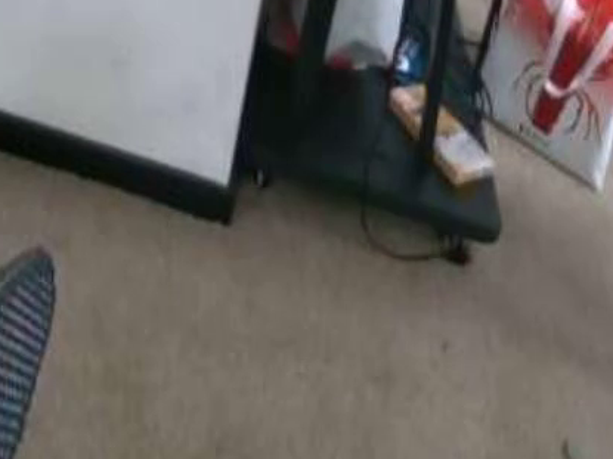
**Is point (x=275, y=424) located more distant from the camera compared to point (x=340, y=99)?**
No

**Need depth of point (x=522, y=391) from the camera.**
From the viewpoint of this photo, point (x=522, y=391) is 100.5 cm away.

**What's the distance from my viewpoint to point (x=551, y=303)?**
The depth of point (x=551, y=303) is 114.8 cm.

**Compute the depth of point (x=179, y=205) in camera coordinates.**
From the look of it, point (x=179, y=205) is 102.7 cm from the camera.

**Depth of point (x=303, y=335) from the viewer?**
From the lens, point (x=303, y=335) is about 94.9 cm away.

